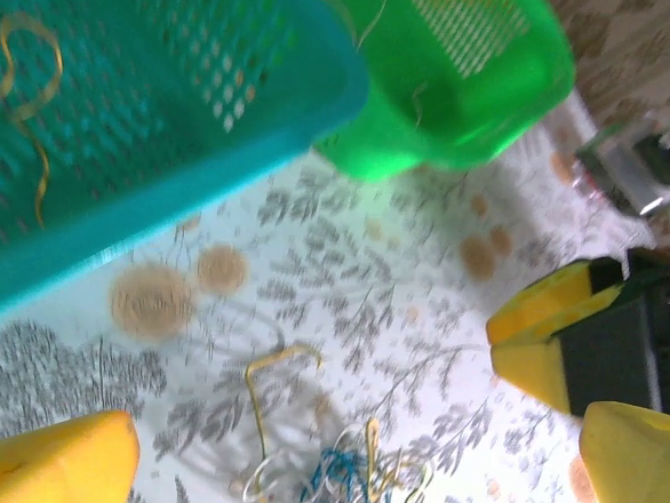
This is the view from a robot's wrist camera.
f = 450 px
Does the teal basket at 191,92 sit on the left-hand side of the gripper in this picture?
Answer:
Yes.
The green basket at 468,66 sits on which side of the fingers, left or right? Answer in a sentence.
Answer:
Pretty sure it's right.
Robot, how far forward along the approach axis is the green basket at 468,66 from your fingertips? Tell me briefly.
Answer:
Around 15.6 inches forward.
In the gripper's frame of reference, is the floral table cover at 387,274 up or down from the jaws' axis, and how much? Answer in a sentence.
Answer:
Move the gripper 2.9 inches down.
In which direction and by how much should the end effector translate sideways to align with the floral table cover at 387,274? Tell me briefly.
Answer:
1.0 inches right, more or less.
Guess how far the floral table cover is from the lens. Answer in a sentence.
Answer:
That's 12.7 inches.
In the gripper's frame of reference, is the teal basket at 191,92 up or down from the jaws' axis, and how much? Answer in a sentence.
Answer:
That's 2.0 inches up, gripper frame.
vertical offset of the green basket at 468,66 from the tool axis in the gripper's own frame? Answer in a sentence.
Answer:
Offset is 2.3 inches up.
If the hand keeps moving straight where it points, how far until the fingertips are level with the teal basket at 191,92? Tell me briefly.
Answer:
Approx. 8.6 inches.
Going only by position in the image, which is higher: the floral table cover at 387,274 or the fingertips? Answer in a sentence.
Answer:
In the image, the floral table cover at 387,274 appears higher than the fingertips.
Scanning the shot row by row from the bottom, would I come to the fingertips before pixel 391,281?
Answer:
Yes.
